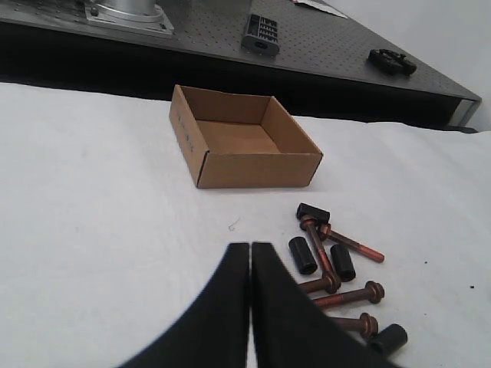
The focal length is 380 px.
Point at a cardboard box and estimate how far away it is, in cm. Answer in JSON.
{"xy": [241, 141], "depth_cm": 50.6}
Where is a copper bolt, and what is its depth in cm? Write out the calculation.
Pixel: (326, 233)
Edges: (318, 229), (383, 254)
Span in the image = sqrt((383 - 318)^2 + (254 - 229)^2) = 70 px
Actual span: about 7.1 cm
Distance = focal length * actual span / span in the image = 380 * 7.1 / 70 = 38.5 cm
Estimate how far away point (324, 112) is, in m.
0.727
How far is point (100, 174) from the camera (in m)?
0.377
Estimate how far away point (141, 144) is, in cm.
43.8
